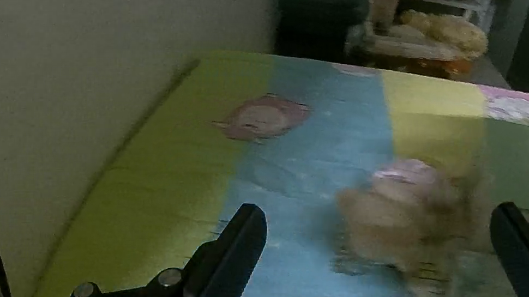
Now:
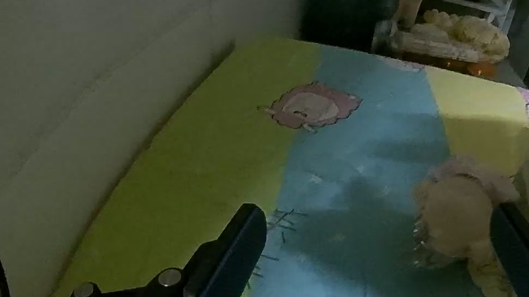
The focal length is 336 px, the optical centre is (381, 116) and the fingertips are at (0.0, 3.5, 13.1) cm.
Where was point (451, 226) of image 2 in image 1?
[386, 231]
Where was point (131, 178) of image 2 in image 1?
[99, 193]
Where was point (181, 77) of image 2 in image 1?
[144, 96]
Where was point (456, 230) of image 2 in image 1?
[392, 235]
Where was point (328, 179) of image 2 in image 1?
[272, 188]
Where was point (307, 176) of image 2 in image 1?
[252, 186]
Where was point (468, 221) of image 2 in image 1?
[404, 226]
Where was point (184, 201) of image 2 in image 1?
[143, 213]
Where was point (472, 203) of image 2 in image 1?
[410, 207]
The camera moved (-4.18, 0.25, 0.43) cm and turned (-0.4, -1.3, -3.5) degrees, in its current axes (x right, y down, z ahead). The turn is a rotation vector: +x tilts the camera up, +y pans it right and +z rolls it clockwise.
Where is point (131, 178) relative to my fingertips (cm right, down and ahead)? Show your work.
Match in image 1: (99, 193)
Lens distortion: too large to triangulate
Depth by eye ≈ 18.7 cm
Right of the camera ≈ -17.8 cm
Down from the camera ≈ 4.4 cm
Offset = (right, down, depth) − fingertips = (-17.8, 4.4, 18.7) − (0.0, 3.5, 13.1) = (-17.8, 0.9, 5.6) cm
Between the fingers? no
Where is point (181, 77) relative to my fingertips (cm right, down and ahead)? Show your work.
Match in image 1: (144, 96)
Lens distortion: too large to triangulate
Depth by eye ≈ 27.6 cm
Right of the camera ≈ -18.9 cm
Down from the camera ≈ -3.7 cm
Offset = (right, down, depth) − fingertips = (-18.9, -3.7, 27.6) − (0.0, 3.5, 13.1) = (-18.9, -7.2, 14.5) cm
Between the fingers? no
